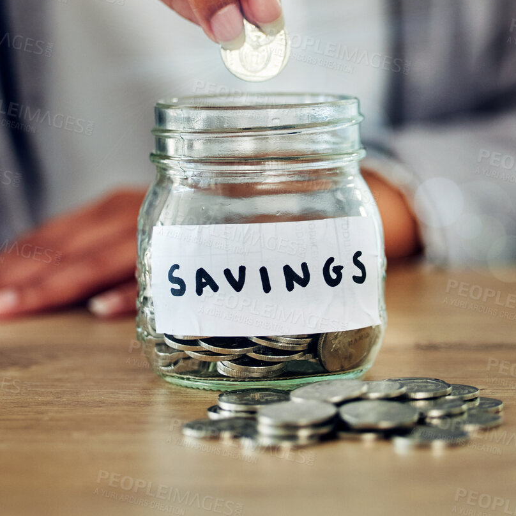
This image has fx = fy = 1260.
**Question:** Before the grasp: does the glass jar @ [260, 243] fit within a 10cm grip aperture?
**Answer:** Yes.

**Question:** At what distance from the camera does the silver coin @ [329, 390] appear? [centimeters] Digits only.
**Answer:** 37.1

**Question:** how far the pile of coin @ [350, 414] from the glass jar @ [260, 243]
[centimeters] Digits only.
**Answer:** 6.1

